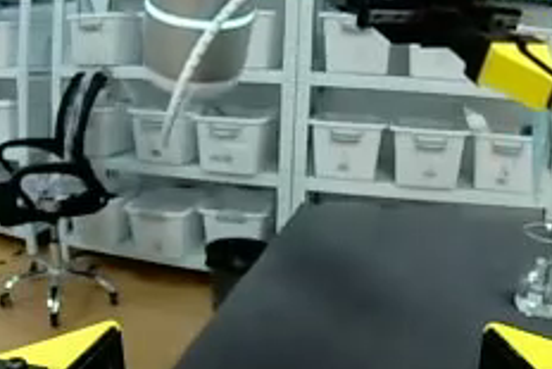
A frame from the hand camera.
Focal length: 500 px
Width of the white box @ (346, 144) please.
Answer: approximately 0.26 m
